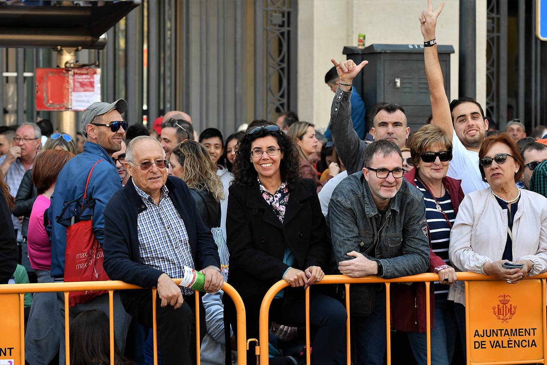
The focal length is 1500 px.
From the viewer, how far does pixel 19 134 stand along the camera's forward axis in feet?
54.9

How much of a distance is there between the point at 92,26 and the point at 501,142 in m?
5.15

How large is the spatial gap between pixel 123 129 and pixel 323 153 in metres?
5.98

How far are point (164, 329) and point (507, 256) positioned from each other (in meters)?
2.52

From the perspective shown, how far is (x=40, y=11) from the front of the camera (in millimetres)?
12875

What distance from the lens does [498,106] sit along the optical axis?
79.9 ft

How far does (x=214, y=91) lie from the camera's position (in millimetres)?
23531

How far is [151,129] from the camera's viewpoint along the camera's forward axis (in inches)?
788

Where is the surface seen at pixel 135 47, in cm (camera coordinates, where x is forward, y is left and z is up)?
(2117, 195, 191)

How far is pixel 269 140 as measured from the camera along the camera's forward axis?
10398 mm

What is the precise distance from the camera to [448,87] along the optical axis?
17172 mm

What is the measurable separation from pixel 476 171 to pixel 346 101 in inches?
54.5

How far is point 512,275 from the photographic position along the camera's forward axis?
9.86 meters

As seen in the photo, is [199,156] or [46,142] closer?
[199,156]

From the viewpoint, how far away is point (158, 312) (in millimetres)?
9336

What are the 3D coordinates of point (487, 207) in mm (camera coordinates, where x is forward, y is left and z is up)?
(10273, -1464, -168)

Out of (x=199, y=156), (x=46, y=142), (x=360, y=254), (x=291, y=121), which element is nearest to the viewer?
(x=360, y=254)

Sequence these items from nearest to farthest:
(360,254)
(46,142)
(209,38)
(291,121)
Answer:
(360,254), (46,142), (291,121), (209,38)

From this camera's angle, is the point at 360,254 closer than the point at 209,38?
Yes

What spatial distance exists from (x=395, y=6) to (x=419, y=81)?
5.43 meters

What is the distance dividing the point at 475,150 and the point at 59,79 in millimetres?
5853

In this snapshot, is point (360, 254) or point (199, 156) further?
point (199, 156)

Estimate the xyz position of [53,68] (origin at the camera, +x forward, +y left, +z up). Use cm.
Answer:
(1658, 243, 126)
